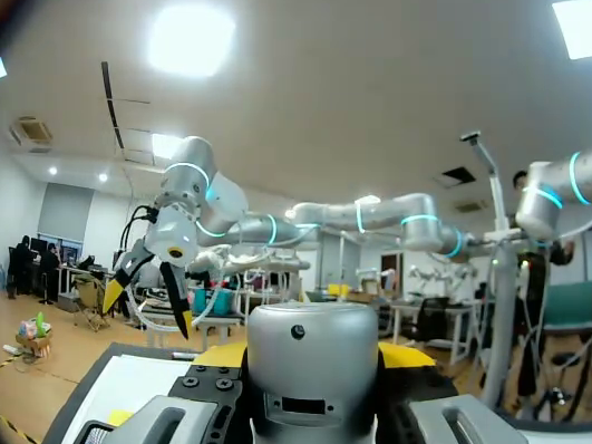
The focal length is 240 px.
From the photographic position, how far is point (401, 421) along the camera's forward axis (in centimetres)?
4.4

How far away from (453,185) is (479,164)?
77.1 cm

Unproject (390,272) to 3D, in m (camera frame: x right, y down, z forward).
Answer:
(2.203, 1.167, 5.105)

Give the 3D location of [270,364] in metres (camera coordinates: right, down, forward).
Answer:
(-0.010, 0.047, 0.069)

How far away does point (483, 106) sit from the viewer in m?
1.476

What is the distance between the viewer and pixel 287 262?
2.109 meters

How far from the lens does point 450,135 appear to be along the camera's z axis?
2.061 meters

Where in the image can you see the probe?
[312,369]

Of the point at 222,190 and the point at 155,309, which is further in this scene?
the point at 155,309

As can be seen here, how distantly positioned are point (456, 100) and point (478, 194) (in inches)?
93.16

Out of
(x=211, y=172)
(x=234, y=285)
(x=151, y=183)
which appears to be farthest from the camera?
(x=234, y=285)

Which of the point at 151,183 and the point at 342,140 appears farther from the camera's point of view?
the point at 151,183

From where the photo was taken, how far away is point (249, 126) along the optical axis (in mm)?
2530

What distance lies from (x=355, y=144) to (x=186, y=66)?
202.7cm

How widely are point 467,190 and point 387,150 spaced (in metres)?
1.752

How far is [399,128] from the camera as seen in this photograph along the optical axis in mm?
2219

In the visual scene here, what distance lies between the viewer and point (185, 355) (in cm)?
54.0

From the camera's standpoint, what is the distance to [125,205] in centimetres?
396.5
